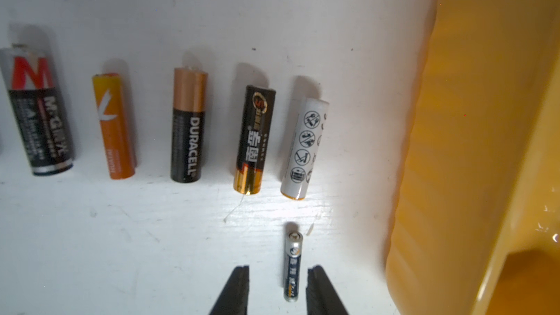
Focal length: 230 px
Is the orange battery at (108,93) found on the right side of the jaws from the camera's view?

No

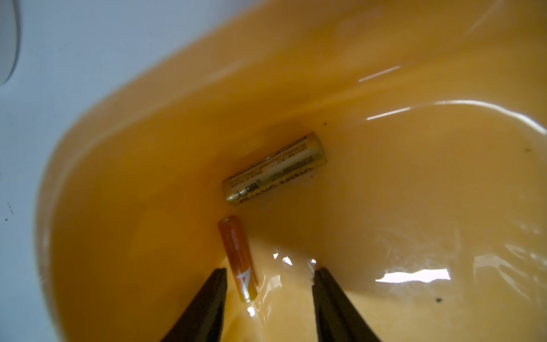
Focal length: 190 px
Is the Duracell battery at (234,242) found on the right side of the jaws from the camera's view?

No

